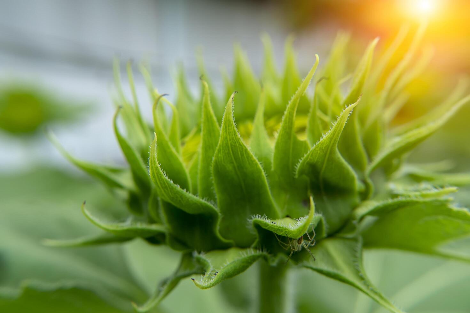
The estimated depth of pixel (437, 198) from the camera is 0.189 m.
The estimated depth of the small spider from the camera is 0.187 m.
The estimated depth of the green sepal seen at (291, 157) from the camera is 0.194 m.
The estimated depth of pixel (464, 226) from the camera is 0.202 m.
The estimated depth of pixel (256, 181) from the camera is 0.191 m.
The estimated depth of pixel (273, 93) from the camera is 0.232 m.
